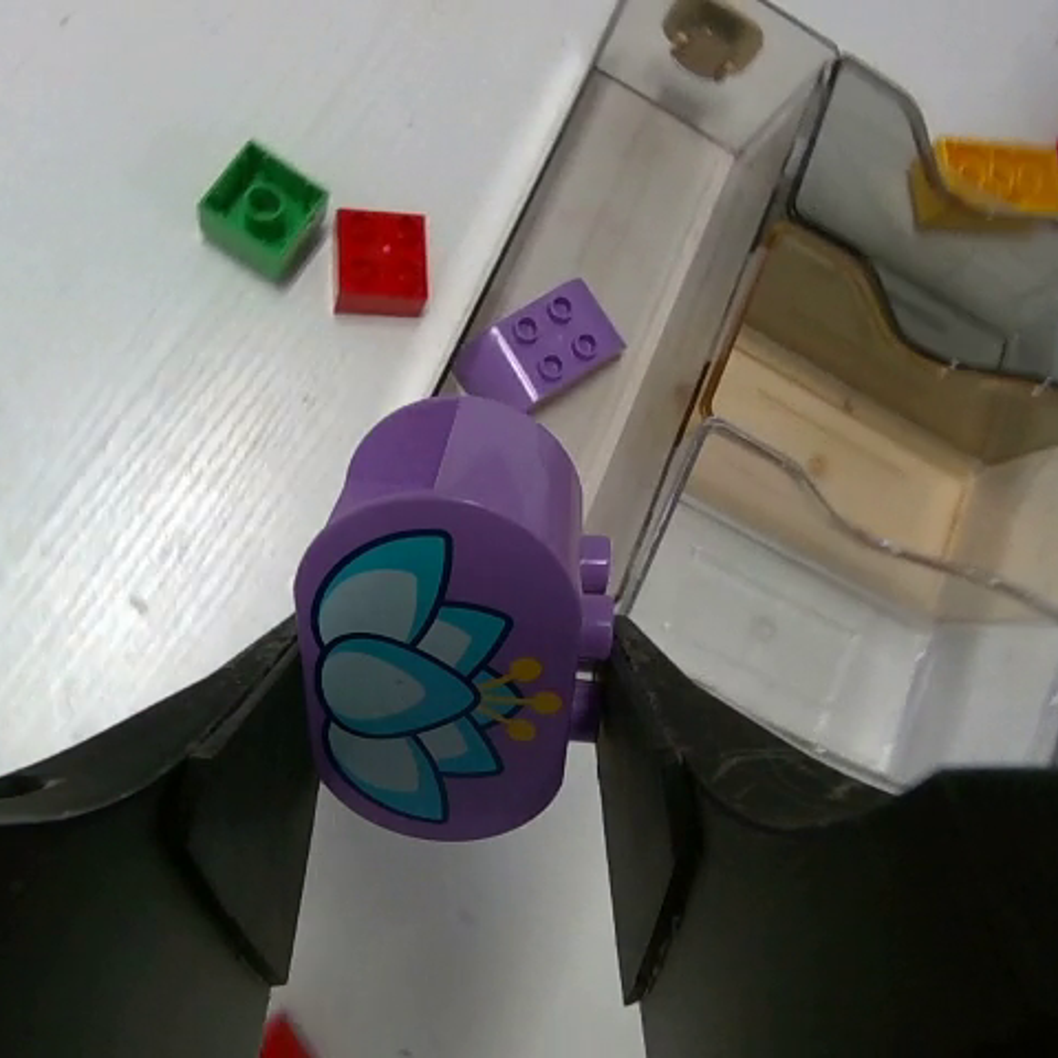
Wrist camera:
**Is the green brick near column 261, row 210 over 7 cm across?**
no

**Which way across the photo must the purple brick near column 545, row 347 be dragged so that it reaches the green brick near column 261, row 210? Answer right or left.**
left

